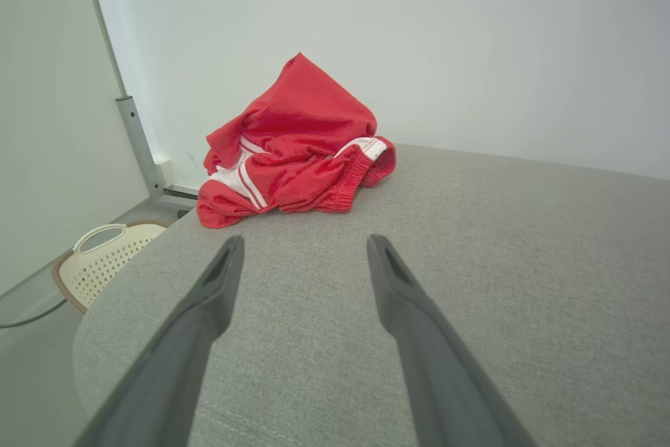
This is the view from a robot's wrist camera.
- object width the garment: 6.0 in
- longest extent of the garment: 8.9 in
- the garment range from camera: 13.1 in
